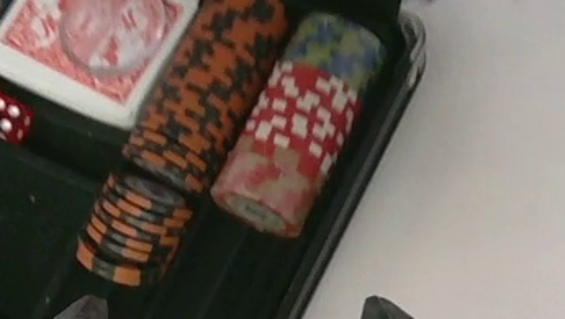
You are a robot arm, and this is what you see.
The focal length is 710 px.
The photo places point (x=485, y=198) at a depth of 11.7 inches.
In this image, the depth of point (x=253, y=61) is roughly 11.6 inches.
The real-world distance between point (x=202, y=200) and point (x=51, y=28) is approximately 4.6 inches.
Comparing point (x=380, y=46) and point (x=51, y=28), the more distant object is point (x=51, y=28).
